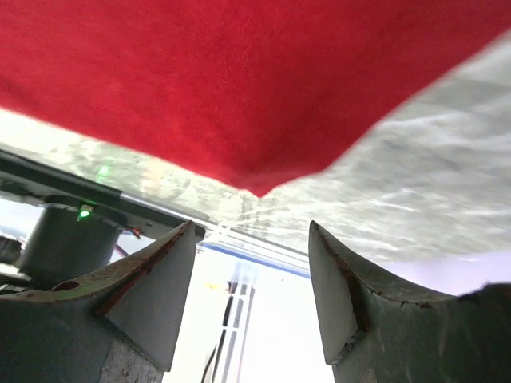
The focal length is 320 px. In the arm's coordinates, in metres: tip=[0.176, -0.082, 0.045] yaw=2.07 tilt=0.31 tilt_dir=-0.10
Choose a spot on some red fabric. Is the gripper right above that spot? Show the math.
Red fabric: pixel (247, 92)
Where the gripper would land: (263, 166)
Offset right in the image: about -0.006 m
Offset up in the image: about 0.054 m
Image right, in the arm's axes = (cos(yaw), sin(yaw)) = (cos(2.07), sin(2.07)) = (-0.479, 0.878)
Image up, in the arm's axes = (-sin(yaw), cos(yaw)) = (-0.878, -0.479)
Move = offset right * image right + offset up * image up = -0.006 * (-0.479, 0.878) + 0.054 * (-0.878, -0.479) = (-0.045, -0.031) m
New position = tip + move = (0.176, -0.082) + (-0.045, -0.031) = (0.131, -0.113) m
Length of the move = sqrt((-0.045)^2 + (-0.031)^2) = 0.055 m
Lined up (within 0.02 m)? 0.055 >= 0.02, so no
